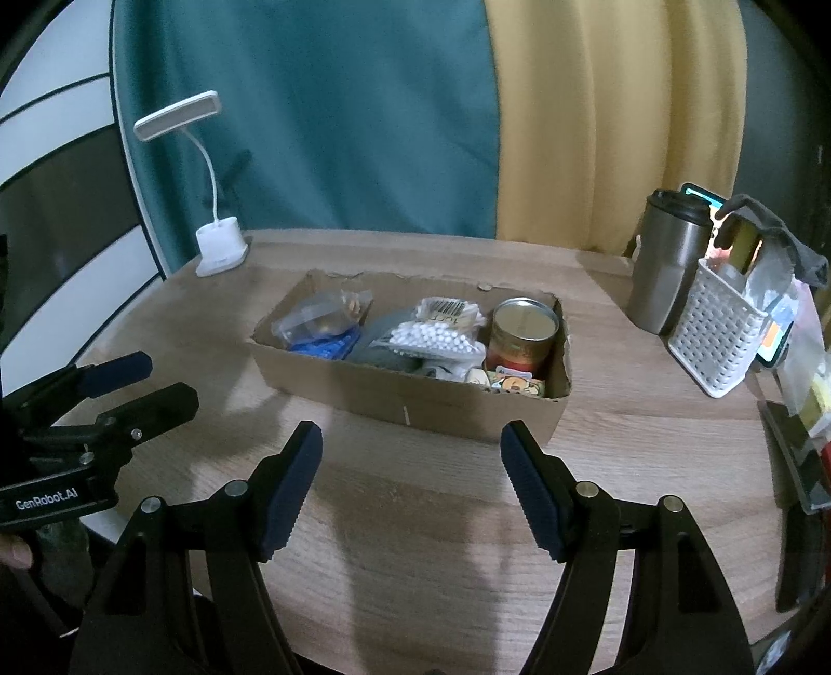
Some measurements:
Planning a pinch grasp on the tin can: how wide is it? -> Roughly 5.2 cm
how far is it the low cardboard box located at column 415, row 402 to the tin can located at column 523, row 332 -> Roughly 9.7 cm
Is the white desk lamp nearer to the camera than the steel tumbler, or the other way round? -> The steel tumbler
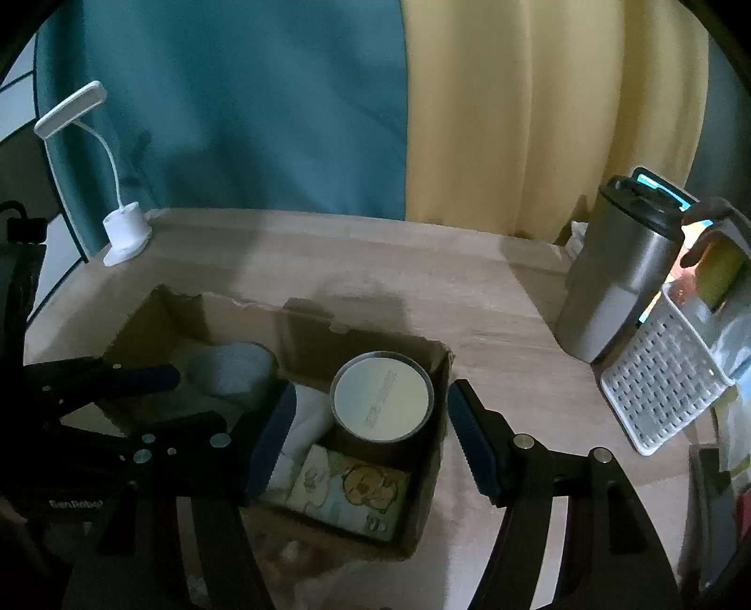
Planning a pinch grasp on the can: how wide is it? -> Roughly 5.4 cm
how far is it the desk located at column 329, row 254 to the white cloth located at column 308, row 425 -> Roughly 23.6 cm
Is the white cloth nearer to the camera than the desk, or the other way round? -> The white cloth
